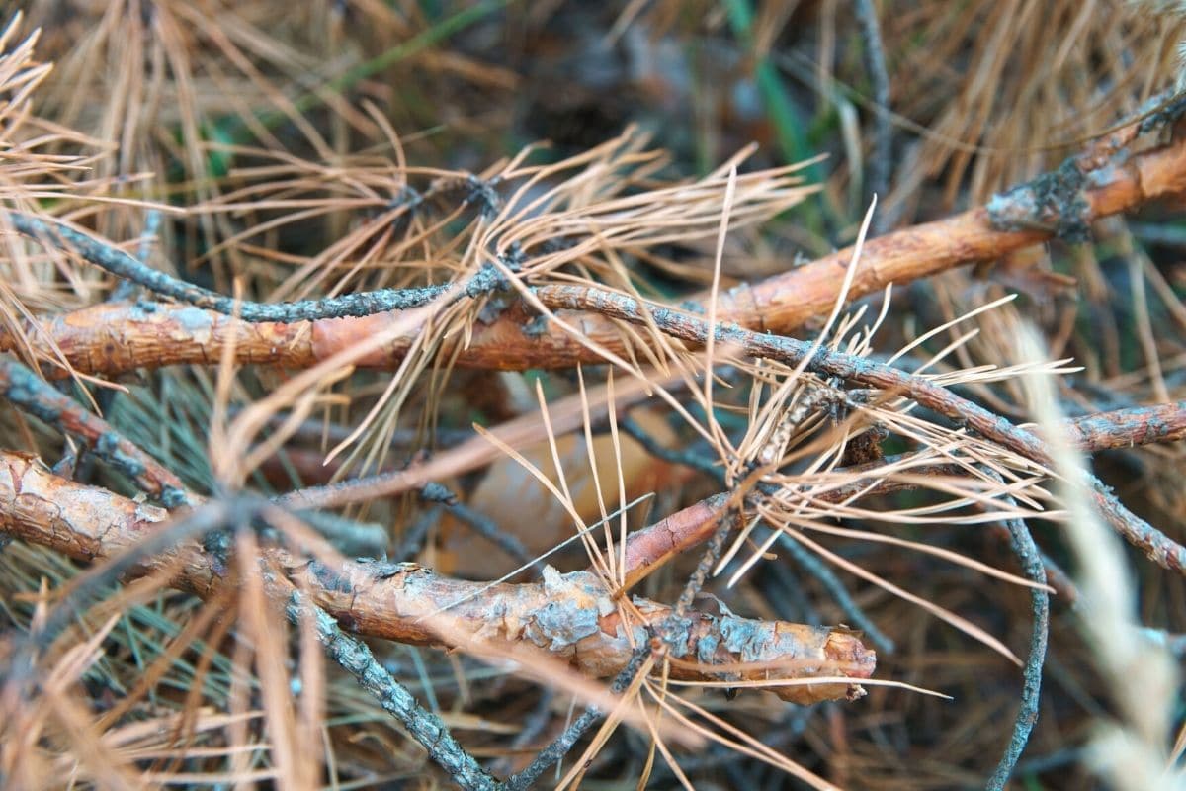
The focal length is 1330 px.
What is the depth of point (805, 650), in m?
0.254
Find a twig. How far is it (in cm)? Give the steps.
Position in the image: (230, 304)
Edge pixels: (10, 221), (504, 286)
Size in pixels = √((504 − 10)² + (286 − 221)²) = 498 px
Actual size ≈ 10.2 cm
Distance from the camera = focal length × actual size / size in pixels = 1330 × 10.2 / 498 = 27.2 cm
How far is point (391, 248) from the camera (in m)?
0.329
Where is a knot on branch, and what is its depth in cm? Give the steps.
Position in the image: (1046, 206)
Edge pixels: (988, 213), (1086, 201)
Size in pixels = √((1086 − 988)² + (213 − 201)²) = 99 px
Actual size ≈ 2.4 cm
Distance from the camera = focal length × actual size / size in pixels = 1330 × 2.4 / 99 = 32.2 cm
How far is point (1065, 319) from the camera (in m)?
0.399
